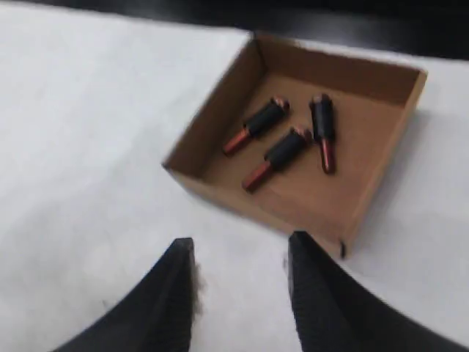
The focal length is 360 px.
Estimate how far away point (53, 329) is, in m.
0.344
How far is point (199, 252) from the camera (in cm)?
34.0
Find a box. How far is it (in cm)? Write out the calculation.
Position in the image: (212, 109)
Edges: (251, 219), (326, 51)
Span in the image = √((326 - 251)² + (219 - 51)²) = 184 px
Physical span ≈ 18.2 cm
Depth = focal length × physical span / span in the image = 360 × 18.2 / 184 = 35.6 cm
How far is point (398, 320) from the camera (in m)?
0.074
